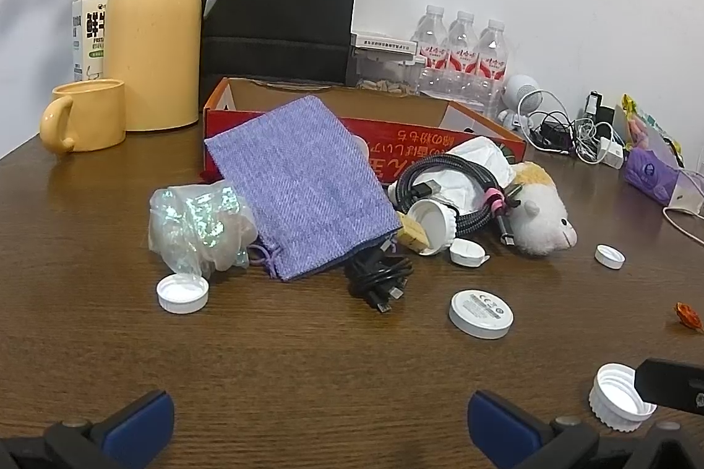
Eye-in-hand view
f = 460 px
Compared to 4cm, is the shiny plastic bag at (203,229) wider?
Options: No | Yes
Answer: Yes
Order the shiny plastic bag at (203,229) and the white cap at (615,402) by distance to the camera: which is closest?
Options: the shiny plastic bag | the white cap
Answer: the white cap
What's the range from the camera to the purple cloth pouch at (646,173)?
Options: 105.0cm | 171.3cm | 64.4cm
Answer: 64.4cm
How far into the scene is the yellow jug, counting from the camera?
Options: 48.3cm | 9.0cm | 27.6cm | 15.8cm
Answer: 48.3cm
